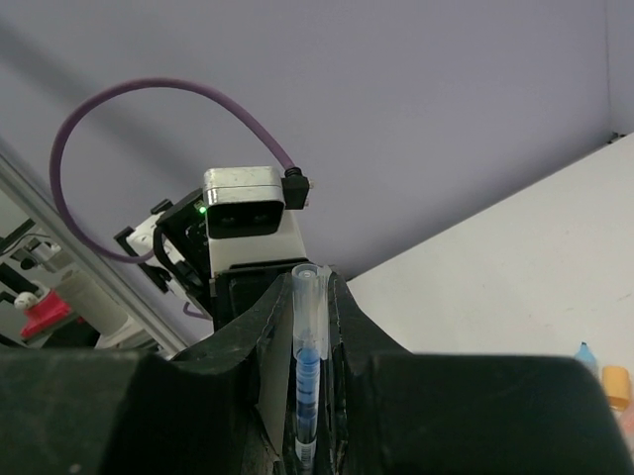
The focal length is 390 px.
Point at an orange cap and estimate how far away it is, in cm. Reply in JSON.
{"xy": [615, 380], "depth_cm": 41.9}
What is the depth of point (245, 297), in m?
0.212
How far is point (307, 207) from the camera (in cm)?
73.0
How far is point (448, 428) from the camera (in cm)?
3.1
